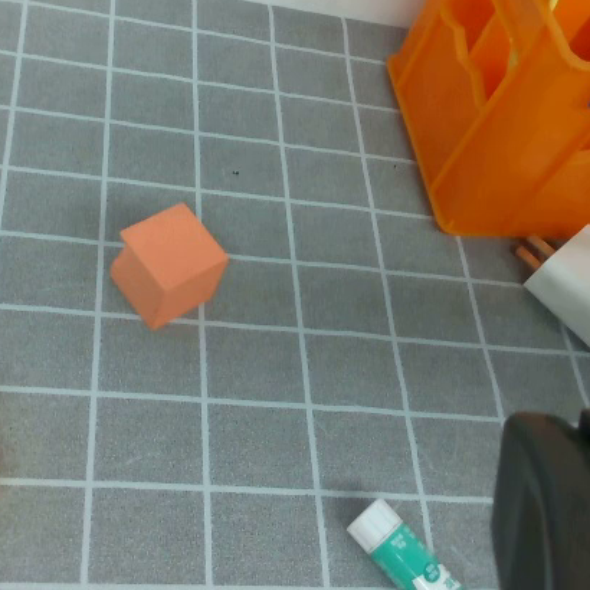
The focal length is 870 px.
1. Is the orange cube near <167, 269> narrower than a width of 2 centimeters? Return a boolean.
False
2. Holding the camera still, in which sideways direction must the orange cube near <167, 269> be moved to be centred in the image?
Right
